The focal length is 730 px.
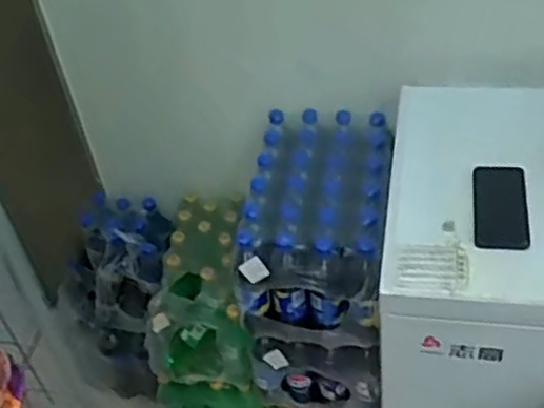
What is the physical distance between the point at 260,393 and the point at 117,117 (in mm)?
707

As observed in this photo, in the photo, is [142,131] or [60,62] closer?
[60,62]

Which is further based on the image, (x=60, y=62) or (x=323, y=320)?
(x=60, y=62)

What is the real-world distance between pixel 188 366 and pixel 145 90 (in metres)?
0.648

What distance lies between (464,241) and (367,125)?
17.27 inches

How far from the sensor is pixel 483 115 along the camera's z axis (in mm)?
1236

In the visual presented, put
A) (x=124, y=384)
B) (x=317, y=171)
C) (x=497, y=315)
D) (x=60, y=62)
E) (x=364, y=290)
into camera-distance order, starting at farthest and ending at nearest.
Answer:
(x=124, y=384) → (x=60, y=62) → (x=317, y=171) → (x=364, y=290) → (x=497, y=315)

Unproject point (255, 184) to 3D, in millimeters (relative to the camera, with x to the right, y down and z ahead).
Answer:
(-32, -37, 1376)

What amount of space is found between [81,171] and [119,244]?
21.7cm

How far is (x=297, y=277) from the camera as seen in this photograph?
1233 millimetres

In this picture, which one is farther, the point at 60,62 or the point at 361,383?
the point at 60,62

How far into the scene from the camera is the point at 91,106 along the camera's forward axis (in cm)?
163.1

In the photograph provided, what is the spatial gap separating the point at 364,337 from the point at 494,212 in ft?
1.164

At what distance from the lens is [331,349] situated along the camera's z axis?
4.449ft

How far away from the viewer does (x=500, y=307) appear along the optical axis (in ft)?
3.265

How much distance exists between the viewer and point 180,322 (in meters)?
1.527

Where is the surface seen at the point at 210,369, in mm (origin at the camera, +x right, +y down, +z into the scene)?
(-137, 372, 1629)

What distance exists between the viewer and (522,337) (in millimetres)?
1034

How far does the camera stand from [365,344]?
1.314m

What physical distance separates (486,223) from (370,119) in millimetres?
433

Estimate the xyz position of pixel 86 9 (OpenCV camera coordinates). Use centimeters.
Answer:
(-37.9, -39.8, 149.0)

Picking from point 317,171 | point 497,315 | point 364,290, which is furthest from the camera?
point 317,171

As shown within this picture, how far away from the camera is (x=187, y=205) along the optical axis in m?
1.703
